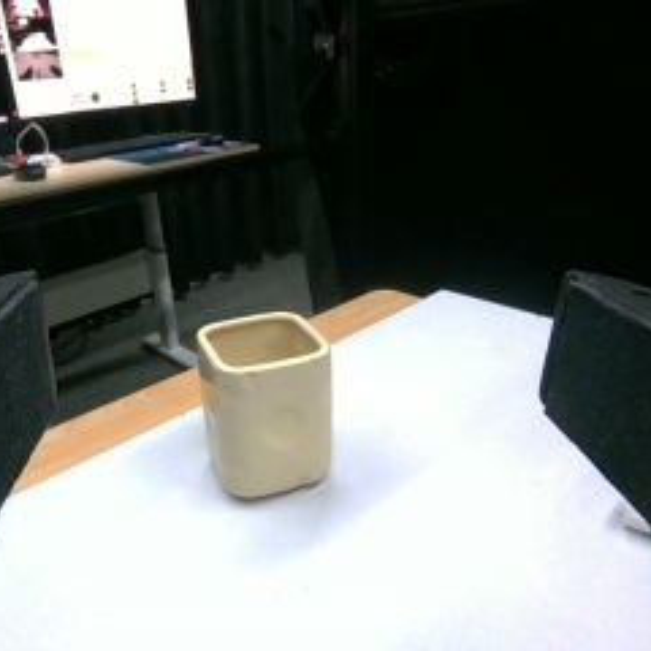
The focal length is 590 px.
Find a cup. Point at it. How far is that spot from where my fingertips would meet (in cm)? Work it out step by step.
Where the fingertips would meet: pixel (307, 336), depth ≈ 11.2 cm
Cup: pixel (269, 405), depth ≈ 38.3 cm
Ahead = object depth - fingertip depth = 38.3 - 11.2 = 27.1 cm
Right of the fingertips ≈ 0.0 cm
Down from the fingertips ≈ 4.9 cm
Straight-line distance = √(ahead² + right² + down²) = √(27.1² + 0.0² + 4.9²) = 27.5 cm
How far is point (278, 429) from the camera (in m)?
0.393
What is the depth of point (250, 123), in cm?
267.4
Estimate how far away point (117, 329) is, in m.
2.345
